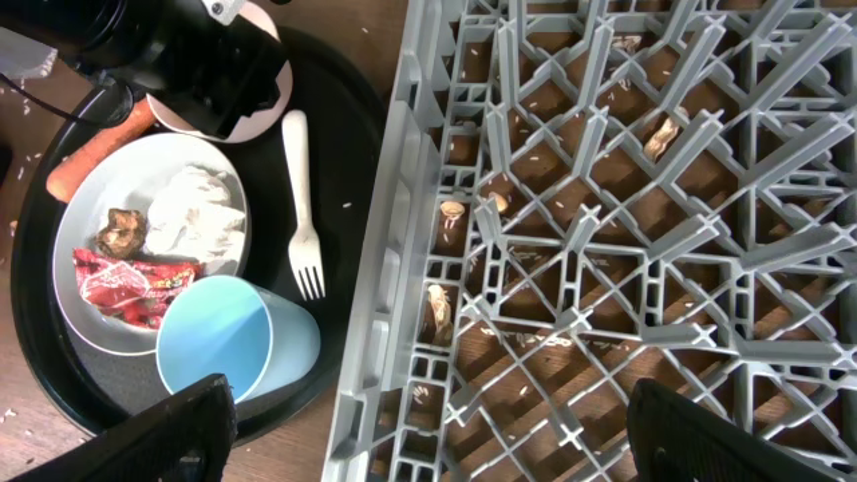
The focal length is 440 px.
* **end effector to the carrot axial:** 29.6 centimeters
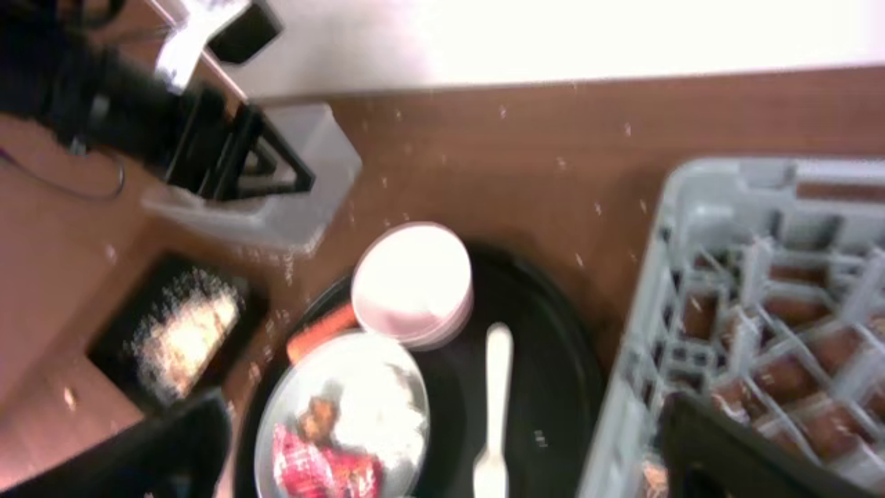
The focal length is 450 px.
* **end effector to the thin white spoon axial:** 16.9 centimeters
